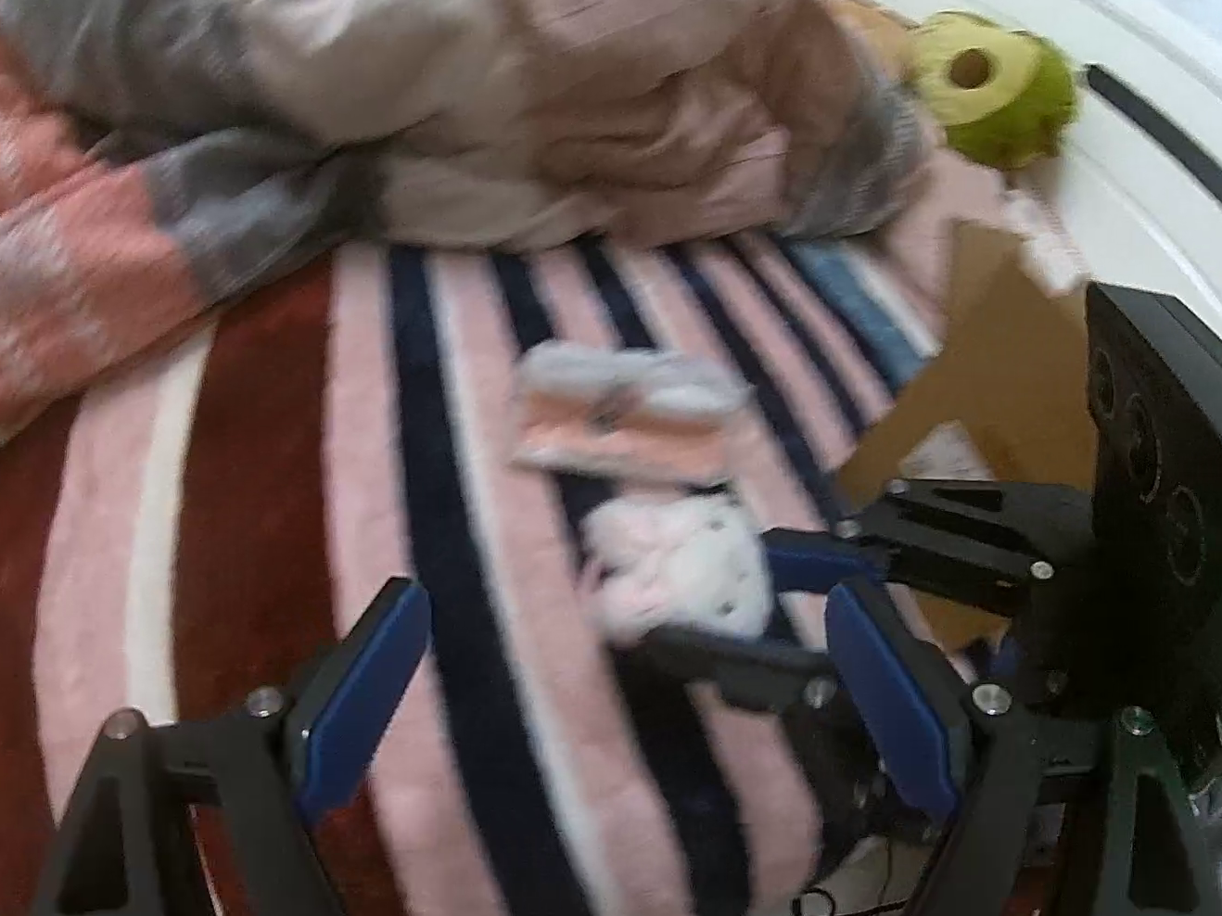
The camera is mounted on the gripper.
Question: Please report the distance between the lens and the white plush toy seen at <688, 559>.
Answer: 143 mm

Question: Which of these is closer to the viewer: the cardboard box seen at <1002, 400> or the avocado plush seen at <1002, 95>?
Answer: the cardboard box

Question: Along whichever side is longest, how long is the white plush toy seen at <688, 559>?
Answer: 50 mm

